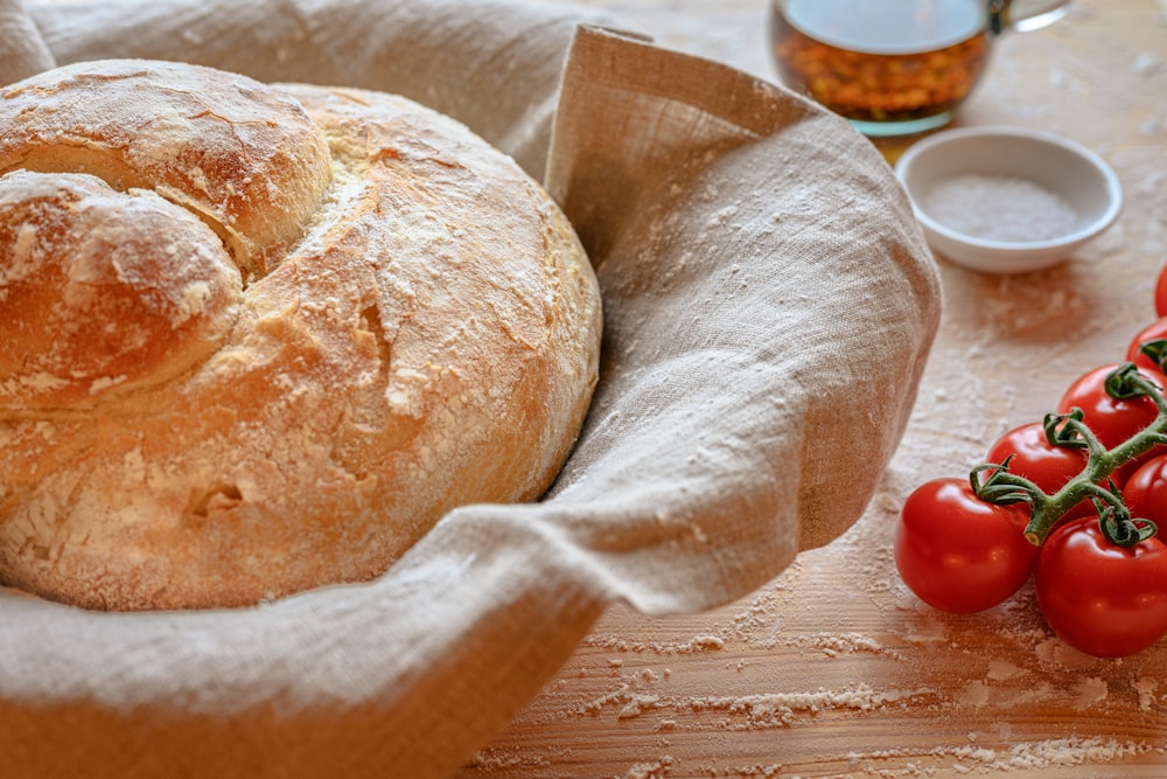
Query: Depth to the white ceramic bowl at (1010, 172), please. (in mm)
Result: 649
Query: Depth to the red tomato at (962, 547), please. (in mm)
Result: 489
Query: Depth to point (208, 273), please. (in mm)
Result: 451
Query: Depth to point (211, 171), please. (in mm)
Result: 465
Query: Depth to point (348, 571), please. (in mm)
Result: 453
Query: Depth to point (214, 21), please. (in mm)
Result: 599
